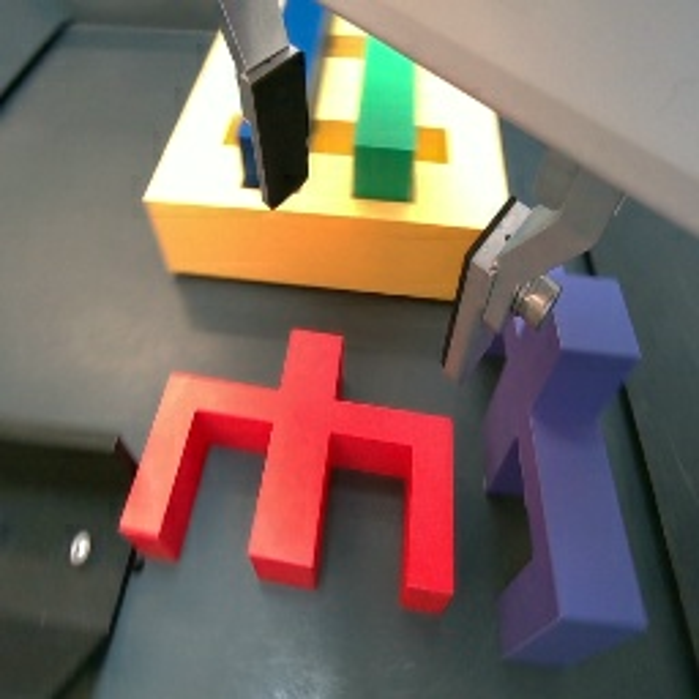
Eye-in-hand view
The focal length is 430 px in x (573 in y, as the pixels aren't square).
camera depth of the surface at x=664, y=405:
23.8 cm
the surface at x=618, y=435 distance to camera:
25.3 cm
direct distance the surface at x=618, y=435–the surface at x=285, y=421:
19.8 cm
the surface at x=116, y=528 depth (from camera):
22.2 cm
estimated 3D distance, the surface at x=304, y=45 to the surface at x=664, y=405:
28.9 cm
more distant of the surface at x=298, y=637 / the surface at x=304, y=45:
the surface at x=304, y=45
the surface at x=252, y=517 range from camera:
23.2 cm
